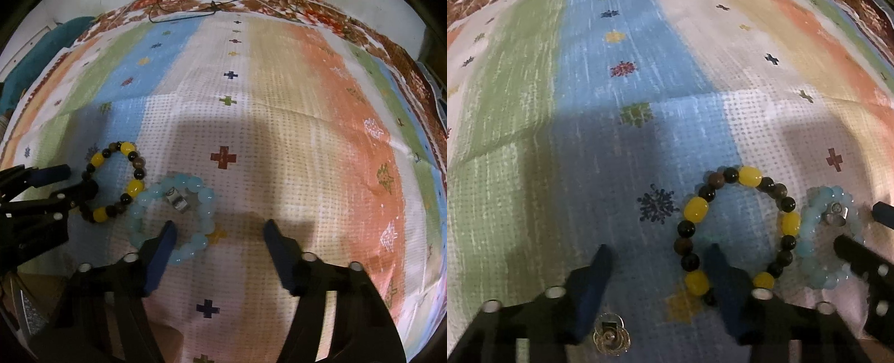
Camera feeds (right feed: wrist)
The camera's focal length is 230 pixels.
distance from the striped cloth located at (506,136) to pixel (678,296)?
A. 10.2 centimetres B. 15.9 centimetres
B
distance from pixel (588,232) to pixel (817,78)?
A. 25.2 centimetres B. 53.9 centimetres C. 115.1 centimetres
A
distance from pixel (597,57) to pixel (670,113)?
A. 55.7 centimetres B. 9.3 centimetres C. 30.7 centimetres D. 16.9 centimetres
B
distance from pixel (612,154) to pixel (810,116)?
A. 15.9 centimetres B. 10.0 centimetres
A
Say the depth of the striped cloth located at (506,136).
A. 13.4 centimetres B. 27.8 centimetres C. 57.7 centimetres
A
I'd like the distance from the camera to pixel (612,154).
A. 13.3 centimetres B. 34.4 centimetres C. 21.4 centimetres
A
